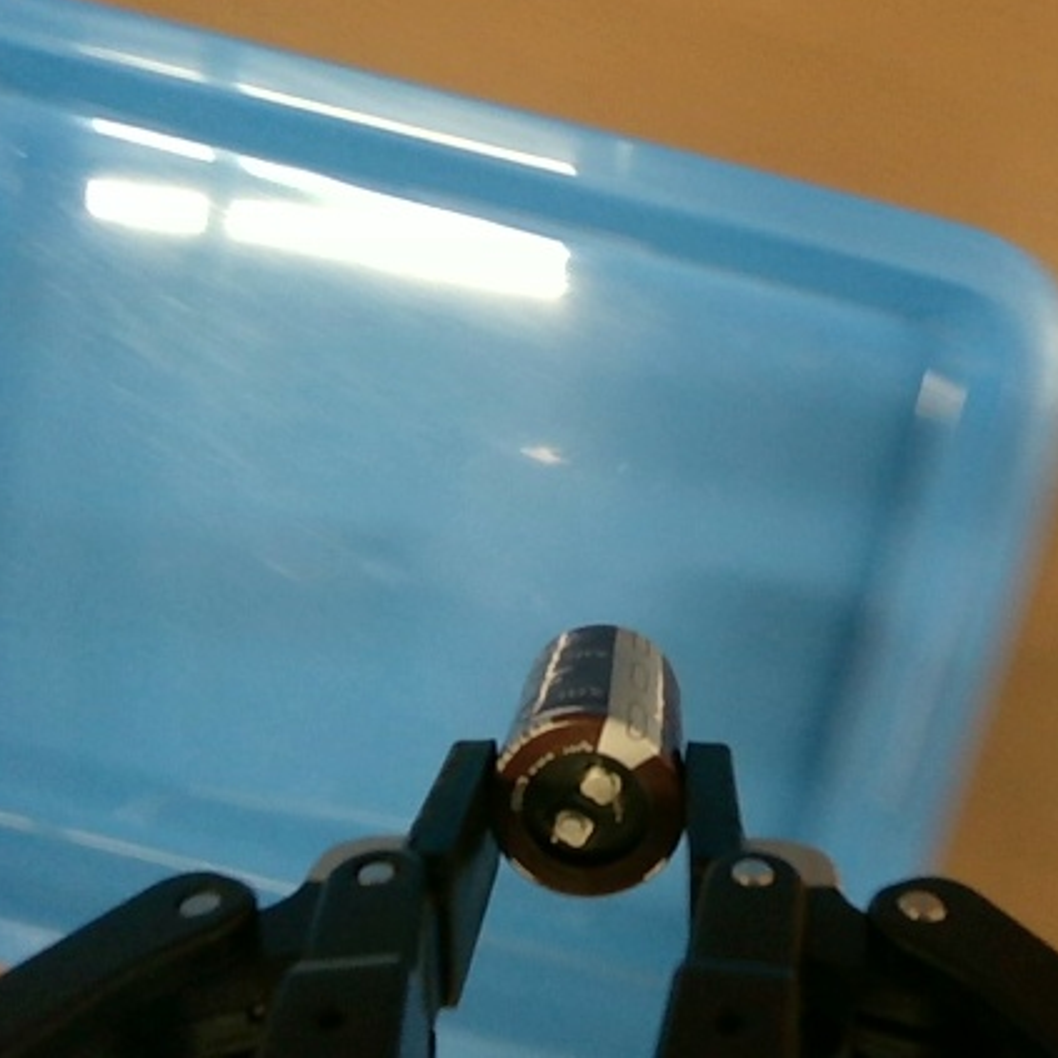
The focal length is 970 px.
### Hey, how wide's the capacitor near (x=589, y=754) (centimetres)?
Close to 2.7 centimetres.

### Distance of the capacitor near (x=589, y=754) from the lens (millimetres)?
Close to 142 millimetres.

